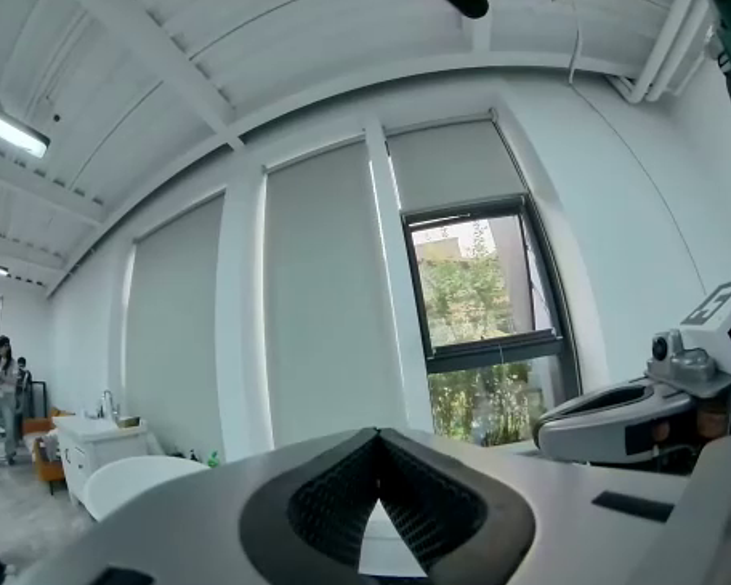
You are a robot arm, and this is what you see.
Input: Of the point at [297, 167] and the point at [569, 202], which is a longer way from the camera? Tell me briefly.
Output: The point at [297, 167].
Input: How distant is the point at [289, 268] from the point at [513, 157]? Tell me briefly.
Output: Best guess: 1426 mm.
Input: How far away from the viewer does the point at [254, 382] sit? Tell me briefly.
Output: About 1145 mm.
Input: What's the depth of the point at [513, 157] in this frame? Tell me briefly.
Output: Close to 1176 mm.
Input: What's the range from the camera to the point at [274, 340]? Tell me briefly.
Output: Approximately 1249 mm.
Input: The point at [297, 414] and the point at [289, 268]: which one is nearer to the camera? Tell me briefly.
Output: the point at [297, 414]
